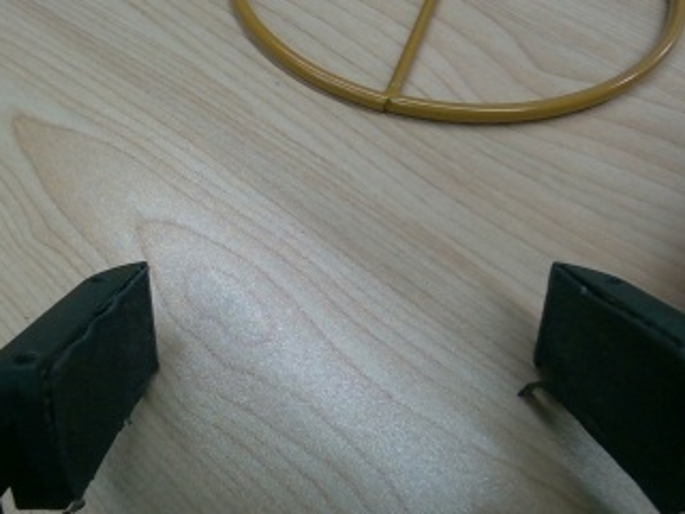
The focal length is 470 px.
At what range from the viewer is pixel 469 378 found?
0.100m

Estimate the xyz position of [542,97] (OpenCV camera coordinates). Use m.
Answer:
(0.059, -0.047, 0.142)

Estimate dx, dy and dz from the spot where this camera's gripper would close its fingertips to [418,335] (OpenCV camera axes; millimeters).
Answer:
(17, 11, -9)

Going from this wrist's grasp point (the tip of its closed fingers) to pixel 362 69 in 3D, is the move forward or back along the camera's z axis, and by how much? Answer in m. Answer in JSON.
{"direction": "forward", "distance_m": 0.031}

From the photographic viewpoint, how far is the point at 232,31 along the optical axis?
150mm

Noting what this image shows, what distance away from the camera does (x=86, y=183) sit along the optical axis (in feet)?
0.384

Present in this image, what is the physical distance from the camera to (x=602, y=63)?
0.151 meters

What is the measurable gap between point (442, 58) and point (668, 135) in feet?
0.222

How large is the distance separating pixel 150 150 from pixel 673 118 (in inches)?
5.87

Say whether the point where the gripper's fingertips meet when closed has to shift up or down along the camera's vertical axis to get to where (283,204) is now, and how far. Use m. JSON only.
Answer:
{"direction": "up", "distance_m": 0.020}

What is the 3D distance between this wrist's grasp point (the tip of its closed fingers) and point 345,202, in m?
0.021

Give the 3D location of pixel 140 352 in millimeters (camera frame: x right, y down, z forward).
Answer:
(-35, 16, 77)

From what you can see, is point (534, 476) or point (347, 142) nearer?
point (534, 476)

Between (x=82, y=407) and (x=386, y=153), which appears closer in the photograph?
(x=82, y=407)

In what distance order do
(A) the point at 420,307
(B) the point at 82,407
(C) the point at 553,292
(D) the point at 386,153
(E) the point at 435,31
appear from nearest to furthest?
(B) the point at 82,407 < (C) the point at 553,292 < (A) the point at 420,307 < (D) the point at 386,153 < (E) the point at 435,31

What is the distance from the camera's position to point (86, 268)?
0.105 meters

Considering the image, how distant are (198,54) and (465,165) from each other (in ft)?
0.294

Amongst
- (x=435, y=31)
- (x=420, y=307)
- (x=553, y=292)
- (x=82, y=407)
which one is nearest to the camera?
(x=82, y=407)

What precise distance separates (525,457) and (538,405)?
11 millimetres

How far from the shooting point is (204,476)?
86mm

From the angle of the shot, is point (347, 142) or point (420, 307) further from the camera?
point (347, 142)

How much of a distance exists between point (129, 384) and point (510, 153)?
0.111 m

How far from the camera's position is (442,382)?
0.324ft

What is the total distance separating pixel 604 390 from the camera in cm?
7.5

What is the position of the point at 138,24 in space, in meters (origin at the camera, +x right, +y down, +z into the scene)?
(-0.068, -0.078, 0.150)

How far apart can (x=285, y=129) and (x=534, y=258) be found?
0.073m

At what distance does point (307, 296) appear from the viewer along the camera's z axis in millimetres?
106
